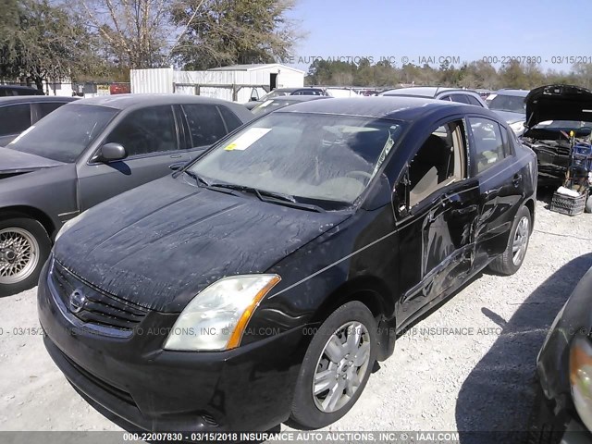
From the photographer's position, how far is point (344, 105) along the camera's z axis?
11.7 feet

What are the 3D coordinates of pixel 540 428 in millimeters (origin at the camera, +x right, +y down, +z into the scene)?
(989, 836, 1884)

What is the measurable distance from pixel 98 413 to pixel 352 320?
1.52 meters

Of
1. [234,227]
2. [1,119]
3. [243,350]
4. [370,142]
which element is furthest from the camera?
[1,119]

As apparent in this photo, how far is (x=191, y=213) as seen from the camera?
277cm

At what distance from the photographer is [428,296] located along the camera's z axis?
3.16 metres

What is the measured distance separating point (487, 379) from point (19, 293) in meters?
3.75

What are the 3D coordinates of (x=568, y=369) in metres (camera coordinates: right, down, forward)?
(1.08, 0.58, 1.85)

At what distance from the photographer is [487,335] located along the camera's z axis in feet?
11.7

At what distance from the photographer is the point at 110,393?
7.29 ft

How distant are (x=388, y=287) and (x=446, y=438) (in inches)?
33.8

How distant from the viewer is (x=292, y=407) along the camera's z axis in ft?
7.43

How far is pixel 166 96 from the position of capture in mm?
5348

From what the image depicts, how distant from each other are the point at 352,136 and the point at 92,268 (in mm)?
1825

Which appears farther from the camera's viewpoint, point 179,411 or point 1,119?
point 1,119

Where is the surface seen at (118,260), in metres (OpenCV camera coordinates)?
(-0.89, 0.19, 2.35)

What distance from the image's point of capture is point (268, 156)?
330 cm

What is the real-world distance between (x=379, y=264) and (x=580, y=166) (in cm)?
603

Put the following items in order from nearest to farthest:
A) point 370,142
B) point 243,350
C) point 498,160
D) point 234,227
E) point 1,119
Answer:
point 243,350 < point 234,227 < point 370,142 < point 498,160 < point 1,119

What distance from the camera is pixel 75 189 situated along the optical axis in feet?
13.9

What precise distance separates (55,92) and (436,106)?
2860cm

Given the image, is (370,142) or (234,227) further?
(370,142)

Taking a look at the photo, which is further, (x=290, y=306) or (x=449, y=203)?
(x=449, y=203)
